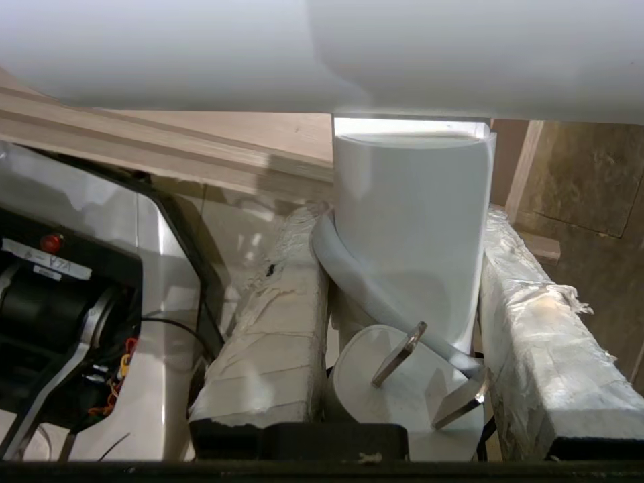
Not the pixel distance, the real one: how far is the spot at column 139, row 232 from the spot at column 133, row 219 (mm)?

Roughly 21 millimetres.

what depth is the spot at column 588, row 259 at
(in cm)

Roughly 51.8 centimetres.

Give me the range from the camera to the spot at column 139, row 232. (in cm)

Roughly 66.3 centimetres.

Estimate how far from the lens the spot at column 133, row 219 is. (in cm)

Roughly 65.9 centimetres.

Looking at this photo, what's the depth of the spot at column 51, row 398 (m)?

Roughly 0.800 metres.

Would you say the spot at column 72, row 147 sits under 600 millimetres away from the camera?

Yes.

